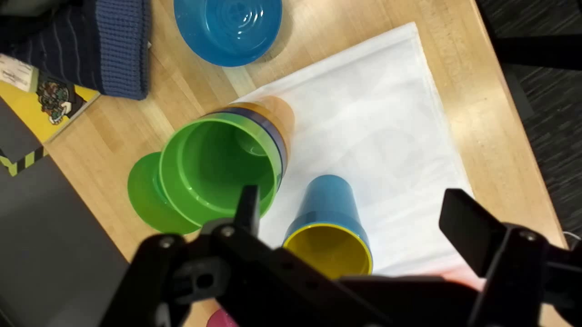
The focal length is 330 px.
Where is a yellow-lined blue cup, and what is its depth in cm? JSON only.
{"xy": [338, 253], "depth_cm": 36.5}
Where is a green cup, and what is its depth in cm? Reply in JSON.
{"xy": [219, 157], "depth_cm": 33.0}
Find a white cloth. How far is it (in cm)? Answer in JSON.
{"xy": [373, 137], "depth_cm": 42.5}
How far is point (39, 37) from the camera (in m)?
0.417
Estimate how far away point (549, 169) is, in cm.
132.8
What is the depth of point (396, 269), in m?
0.479
